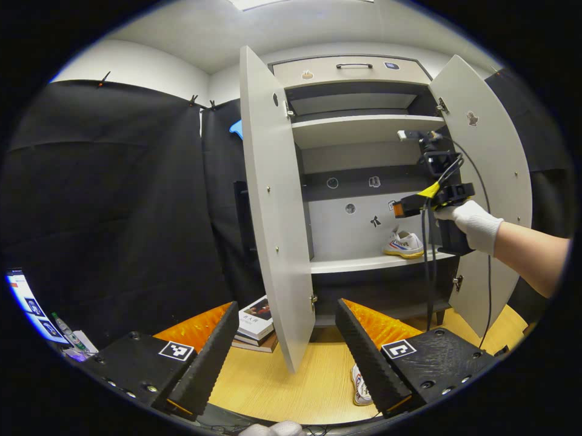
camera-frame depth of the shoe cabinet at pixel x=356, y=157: 616 millimeters.
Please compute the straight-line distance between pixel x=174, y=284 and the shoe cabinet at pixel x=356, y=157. 907 millimeters.
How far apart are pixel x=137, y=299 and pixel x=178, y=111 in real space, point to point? 950 millimeters.
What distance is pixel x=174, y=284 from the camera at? 661 millimeters.
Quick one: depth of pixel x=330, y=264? 486 millimeters.
